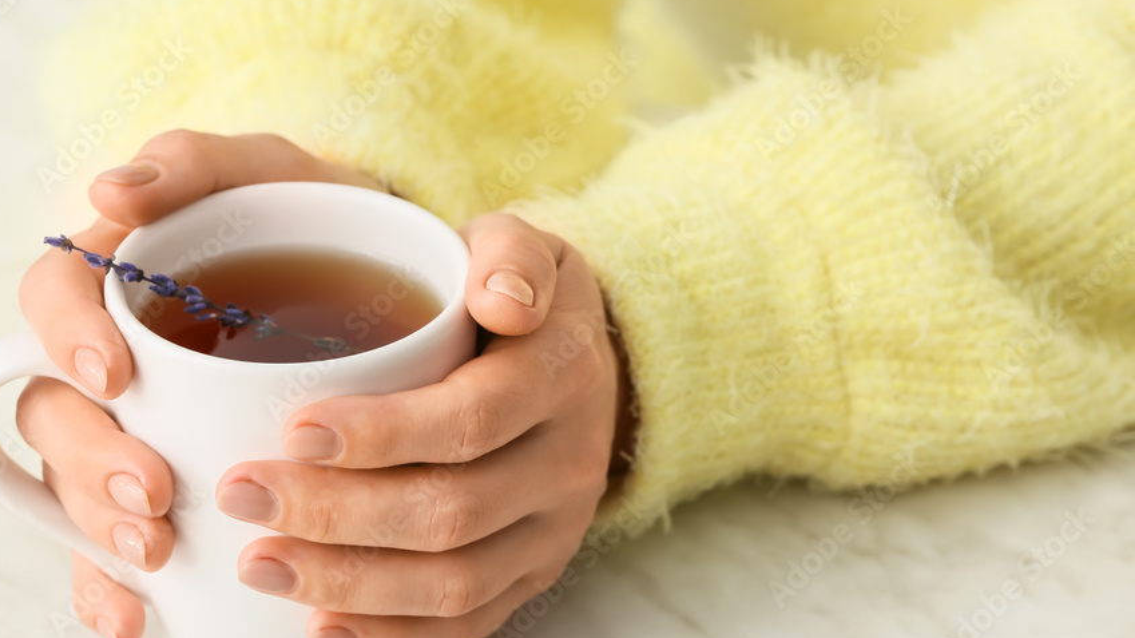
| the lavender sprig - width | 0.006 m. |
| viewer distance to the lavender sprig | 0.416 m. |
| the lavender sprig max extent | 0.073 m. |
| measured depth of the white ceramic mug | 0.403 m. |
